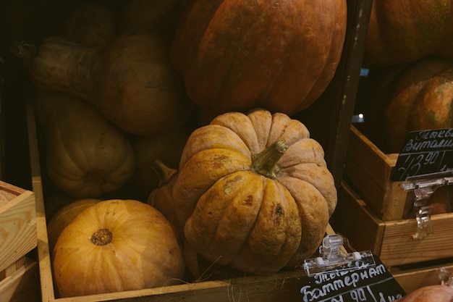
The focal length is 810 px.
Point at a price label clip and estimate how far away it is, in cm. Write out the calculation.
Position in the image: (336, 258)
Endpoints: (304, 261), (373, 256)
Size in pixels = sqrt((373 - 304)**2 + (261 - 256)**2) = 69 px
Physical size ~ 9.1 cm
Depth = focal length * physical size / size in pixels = 810 * 9.1 / 69 = 106.8 cm
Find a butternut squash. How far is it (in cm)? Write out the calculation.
Position in the image: (117, 80)
Endpoints: (36, 53), (192, 104)
Size in pixels = sqrt((192 - 36)**2 + (104 - 53)**2) = 164 px
Physical size ~ 24.4 cm
Depth = focal length * physical size / size in pixels = 810 * 24.4 / 164 = 120.5 cm
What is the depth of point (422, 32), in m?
1.260
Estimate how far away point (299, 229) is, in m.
1.021
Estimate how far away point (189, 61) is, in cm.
114.2
